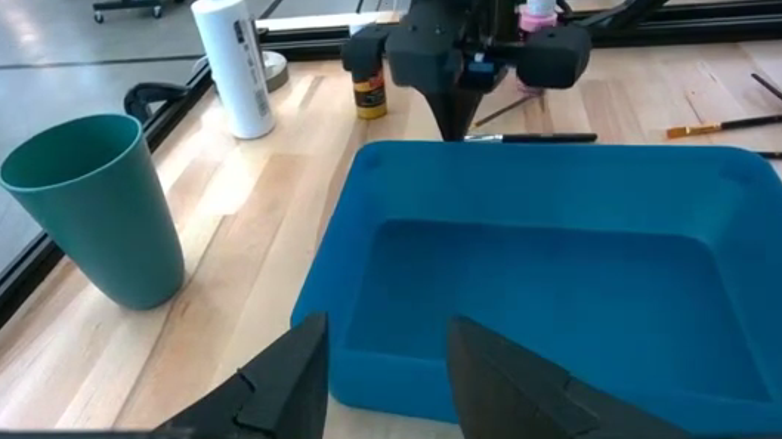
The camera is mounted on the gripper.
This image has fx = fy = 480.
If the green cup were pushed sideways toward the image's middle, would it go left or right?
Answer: right
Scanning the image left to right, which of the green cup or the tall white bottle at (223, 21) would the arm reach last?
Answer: the tall white bottle
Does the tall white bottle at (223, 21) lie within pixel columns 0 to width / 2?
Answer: yes
